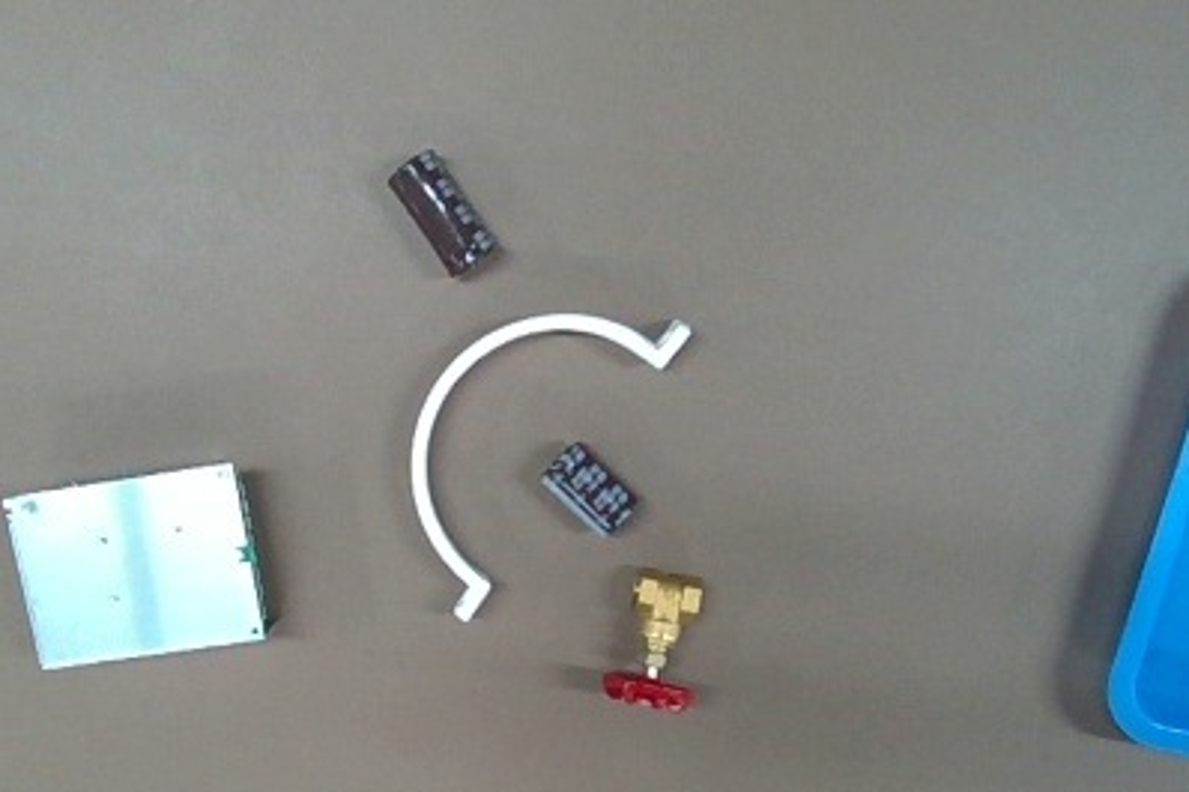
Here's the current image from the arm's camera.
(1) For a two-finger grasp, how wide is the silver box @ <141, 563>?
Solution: 13.1 centimetres
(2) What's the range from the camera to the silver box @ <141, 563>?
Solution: 63.1 centimetres
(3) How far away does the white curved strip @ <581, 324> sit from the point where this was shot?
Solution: 61.2 centimetres
